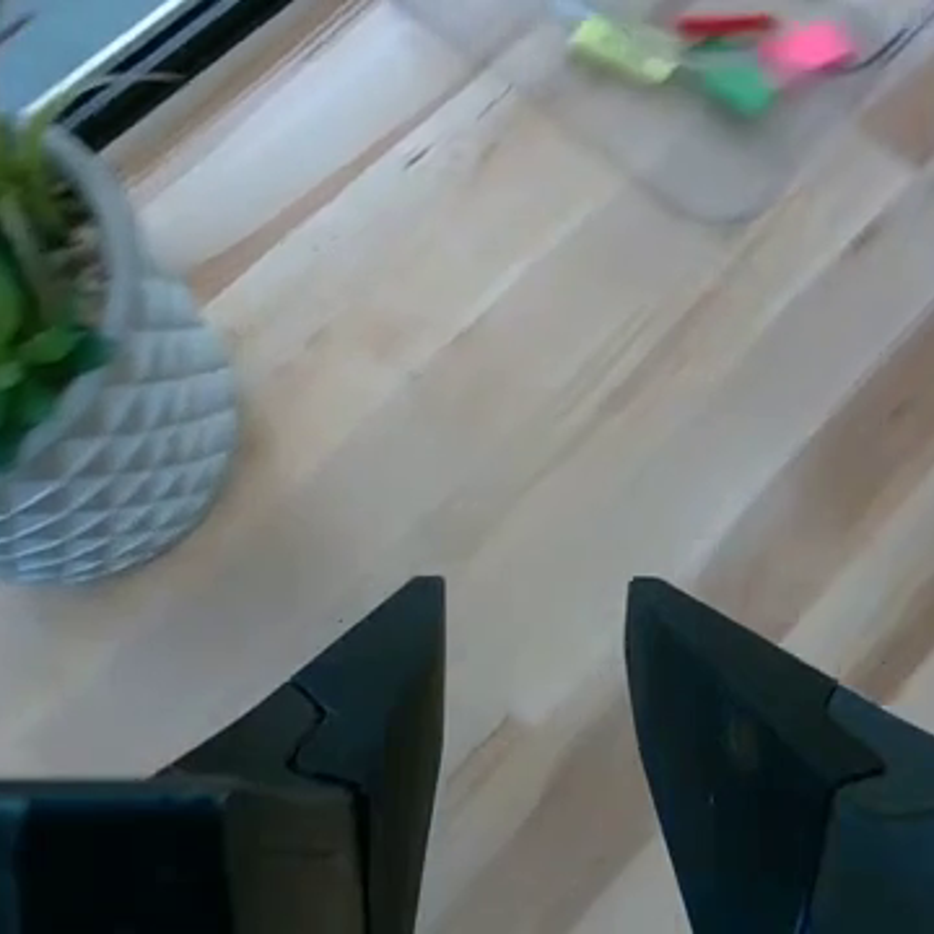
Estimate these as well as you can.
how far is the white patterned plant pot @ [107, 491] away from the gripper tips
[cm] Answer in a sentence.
The white patterned plant pot @ [107, 491] lies roughly 19.4 cm from the fingertips.

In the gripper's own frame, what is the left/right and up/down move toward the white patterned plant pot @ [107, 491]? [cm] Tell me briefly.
Shift 12.3 cm left and 3.8 cm down.

